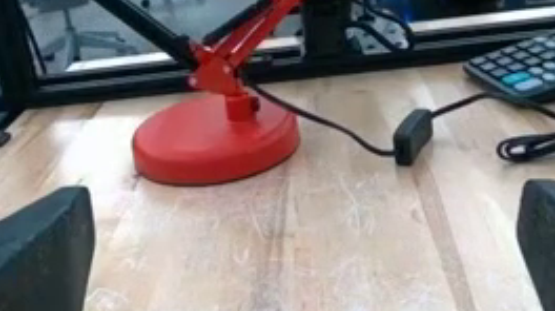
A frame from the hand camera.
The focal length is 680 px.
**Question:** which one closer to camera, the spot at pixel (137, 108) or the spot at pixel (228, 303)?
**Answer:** The spot at pixel (228, 303).

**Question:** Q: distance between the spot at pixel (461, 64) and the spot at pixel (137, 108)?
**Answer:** 35.4 centimetres.

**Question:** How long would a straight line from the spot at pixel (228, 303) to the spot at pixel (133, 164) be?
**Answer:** 23.5 centimetres.

